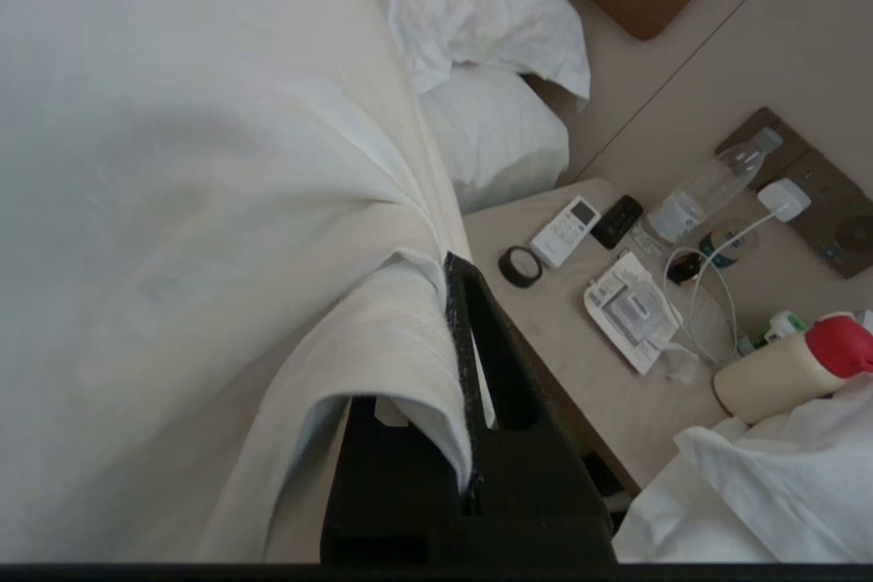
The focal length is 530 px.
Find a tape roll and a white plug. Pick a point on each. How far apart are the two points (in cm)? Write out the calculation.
Tape roll: pixel (517, 263), depth ≈ 71.6 cm
White plug: pixel (783, 196), depth ≈ 78.9 cm
Gap across the image ≈ 43.7 cm
Depth gap = 78.9 − 71.6 = 7.3 cm
Total distance = √(gap across the image² + depth gap²) = √(43.7² + 7.3²) = 44.3 cm
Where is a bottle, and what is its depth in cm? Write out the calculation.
Pixel: (707, 191)
Opposite edges: (694, 174), (722, 206)
Apparent size = √((722 − 694)² + (206 − 174)²) = 43 px
Physical size ≈ 7.0 cm
Distance = focal length × physical size ÷ apparent size = 530 × 7.0 ÷ 43 = 86.3 cm
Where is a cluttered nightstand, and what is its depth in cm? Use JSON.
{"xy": [625, 409], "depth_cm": 66.5}
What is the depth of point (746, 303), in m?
0.93
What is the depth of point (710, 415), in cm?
74.2
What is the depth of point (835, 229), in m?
0.80
